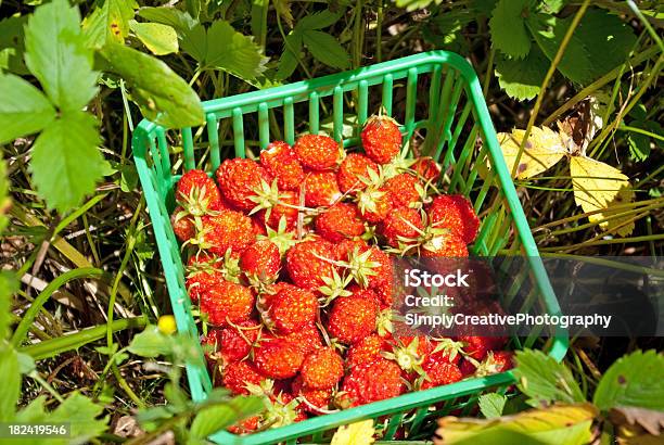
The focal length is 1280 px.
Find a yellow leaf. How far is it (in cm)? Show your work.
Pixel: (601, 192)
Opposite edges: (576, 156), (629, 233)
Apparent size = √((629 - 576)² + (233 - 156)²) = 93 px
Physical size ≈ 3.1 cm
Depth = focal length × physical size / apparent size = 1280 × 3.1 / 93 = 42.7 cm
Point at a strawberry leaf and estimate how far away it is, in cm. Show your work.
Pixel: (67, 160)
Opposite edges: (56, 207), (78, 111)
Apparent size = √((78 - 56)² + (207 - 111)²) = 98 px
Physical size ≈ 2.6 cm
Depth = focal length × physical size / apparent size = 1280 × 2.6 / 98 = 34.0 cm
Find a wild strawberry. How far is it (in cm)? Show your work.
Pixel: (225, 232)
Opposite edges: (191, 240), (252, 228)
Apparent size = √((252 - 191)² + (240 - 228)²) = 62 px
Physical size ≈ 1.9 cm
Depth = focal length × physical size / apparent size = 1280 × 1.9 / 62 = 39.2 cm
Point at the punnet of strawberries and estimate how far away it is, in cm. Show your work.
Pixel: (321, 272)
Opposite edges: (230, 159), (419, 390)
Apparent size = √((419 - 230)² + (390 - 159)²) = 298 px
Physical size ≈ 9.3 cm
Depth = focal length × physical size / apparent size = 1280 × 9.3 / 298 = 39.9 cm
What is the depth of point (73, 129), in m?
0.333
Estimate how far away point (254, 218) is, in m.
0.415
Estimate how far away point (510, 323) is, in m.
0.400
